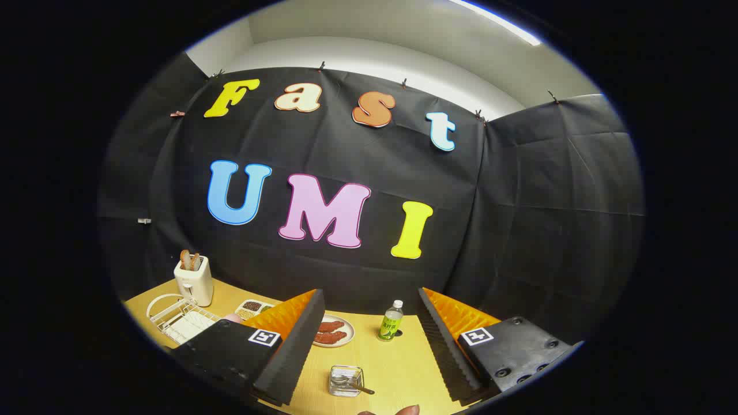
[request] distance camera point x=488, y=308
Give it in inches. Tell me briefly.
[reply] Measured from the camera, point x=488, y=308 is 26.3in away.
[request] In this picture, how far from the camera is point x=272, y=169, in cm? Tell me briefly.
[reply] Point x=272, y=169 appears at a camera distance of 69.6cm.
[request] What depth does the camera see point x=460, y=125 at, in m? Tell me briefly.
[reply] From where the picture was taken, point x=460, y=125 is about 0.885m away.
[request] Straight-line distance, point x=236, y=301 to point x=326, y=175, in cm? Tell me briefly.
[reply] The distance from point x=236, y=301 to point x=326, y=175 is 71.8cm.
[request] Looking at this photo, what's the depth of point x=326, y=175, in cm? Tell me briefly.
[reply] The camera sees point x=326, y=175 at a depth of 75.1cm.
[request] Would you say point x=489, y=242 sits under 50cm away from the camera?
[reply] No
